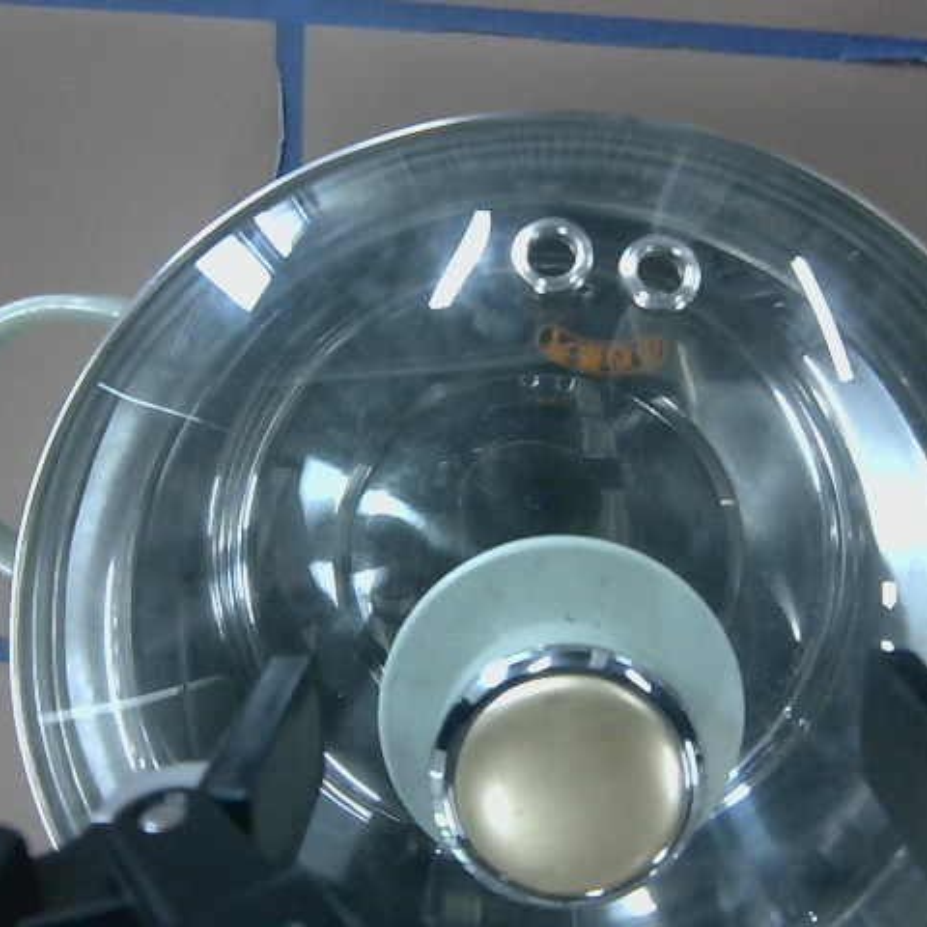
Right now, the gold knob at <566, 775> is 0.02 m from the gripper tips.
